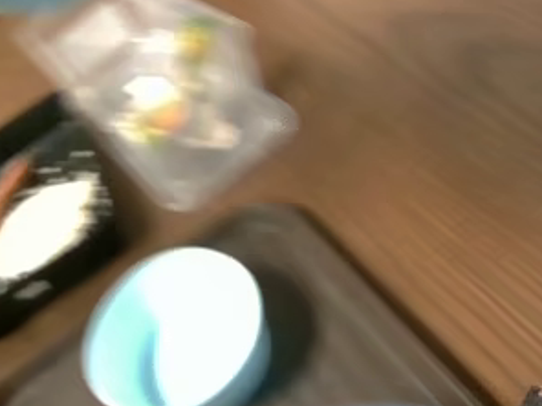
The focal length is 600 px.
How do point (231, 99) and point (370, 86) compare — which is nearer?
point (231, 99)

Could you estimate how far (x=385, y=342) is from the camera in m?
0.36

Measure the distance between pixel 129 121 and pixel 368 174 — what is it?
205 millimetres

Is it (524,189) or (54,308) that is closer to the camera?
(524,189)

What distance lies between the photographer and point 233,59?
1.542 feet

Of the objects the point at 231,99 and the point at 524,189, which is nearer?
the point at 524,189

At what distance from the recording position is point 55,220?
0.57 meters

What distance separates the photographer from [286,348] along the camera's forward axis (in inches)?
15.13

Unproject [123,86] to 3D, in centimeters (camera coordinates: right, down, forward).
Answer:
(-16.7, -13.0, 66.7)

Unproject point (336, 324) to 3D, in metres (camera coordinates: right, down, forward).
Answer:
(0.041, 0.078, 0.381)

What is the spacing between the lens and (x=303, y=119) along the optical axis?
1.757ft

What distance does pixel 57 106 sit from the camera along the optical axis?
0.68 metres

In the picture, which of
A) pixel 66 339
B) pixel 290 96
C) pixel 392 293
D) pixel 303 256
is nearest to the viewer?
pixel 392 293

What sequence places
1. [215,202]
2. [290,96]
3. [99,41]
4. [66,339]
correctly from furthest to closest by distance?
[99,41], [290,96], [215,202], [66,339]

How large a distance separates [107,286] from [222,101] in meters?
0.18

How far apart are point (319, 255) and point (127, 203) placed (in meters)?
0.21

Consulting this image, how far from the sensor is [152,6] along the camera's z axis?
0.65 meters

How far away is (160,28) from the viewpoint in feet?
2.25

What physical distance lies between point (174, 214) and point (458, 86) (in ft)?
0.83

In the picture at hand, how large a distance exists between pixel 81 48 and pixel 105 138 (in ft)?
0.44

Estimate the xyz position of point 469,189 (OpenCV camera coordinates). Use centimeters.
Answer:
(13.5, -0.9, 41.7)

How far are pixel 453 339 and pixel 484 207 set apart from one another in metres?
0.10

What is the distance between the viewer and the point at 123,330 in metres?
0.41
